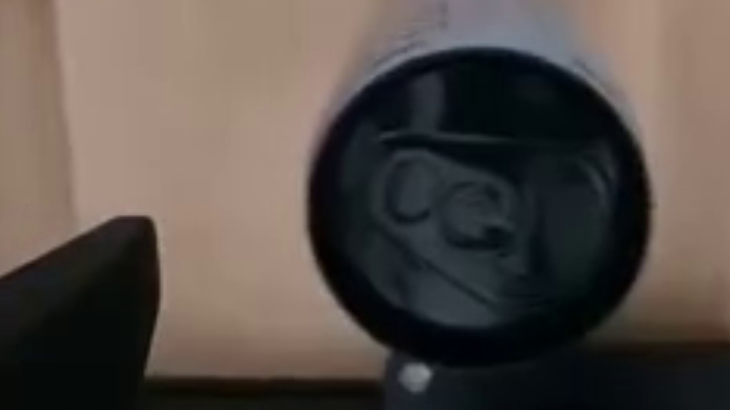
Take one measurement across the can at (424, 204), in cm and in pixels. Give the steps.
True span ≈ 5.5 cm
Opposite edges: (323, 275), (609, 77)
Span in pixels = √((609 - 323)² + (275 - 77)²) = 348 px
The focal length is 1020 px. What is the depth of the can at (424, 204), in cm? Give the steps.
Depth = focal length × true span / span in pixels = 1020 × 5.5 / 348 = 16.1 cm
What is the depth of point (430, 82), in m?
0.15
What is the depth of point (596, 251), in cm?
15.8
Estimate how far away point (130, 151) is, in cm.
32.6
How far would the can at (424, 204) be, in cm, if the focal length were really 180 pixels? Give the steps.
Depth = focal length × true span / span in pixels = 180 × 5.5 / 348 = 2.8 cm
